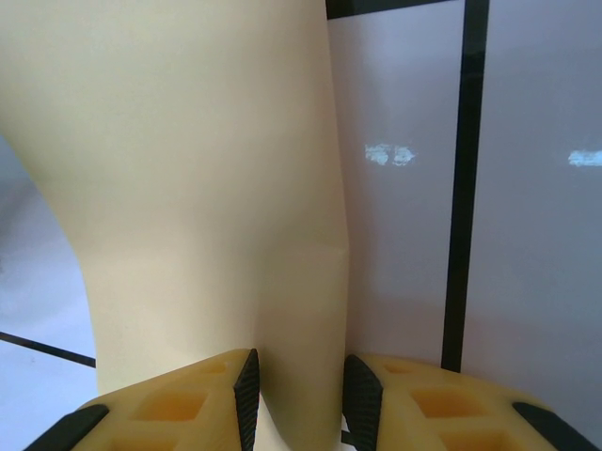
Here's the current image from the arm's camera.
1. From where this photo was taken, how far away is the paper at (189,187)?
approximately 9.1 centimeters
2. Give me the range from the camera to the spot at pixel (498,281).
approximately 7.2 centimeters
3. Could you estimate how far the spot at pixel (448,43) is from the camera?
approximately 6.6 centimeters
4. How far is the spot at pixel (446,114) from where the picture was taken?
approximately 6.9 centimeters
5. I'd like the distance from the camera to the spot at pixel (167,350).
approximately 11.0 centimeters
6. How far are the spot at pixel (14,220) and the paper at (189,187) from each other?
approximately 8.2 centimeters
